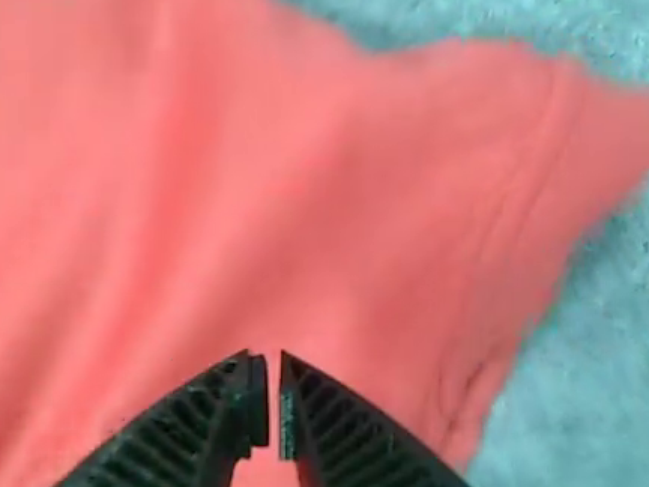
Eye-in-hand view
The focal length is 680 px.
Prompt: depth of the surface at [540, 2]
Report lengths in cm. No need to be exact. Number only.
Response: 17

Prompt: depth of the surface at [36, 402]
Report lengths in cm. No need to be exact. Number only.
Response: 21

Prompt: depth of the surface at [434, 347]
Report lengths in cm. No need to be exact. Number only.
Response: 19

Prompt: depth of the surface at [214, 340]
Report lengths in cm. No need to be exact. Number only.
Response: 20

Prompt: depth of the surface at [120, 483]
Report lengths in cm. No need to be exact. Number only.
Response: 9

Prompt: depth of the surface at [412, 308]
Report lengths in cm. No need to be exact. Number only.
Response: 20

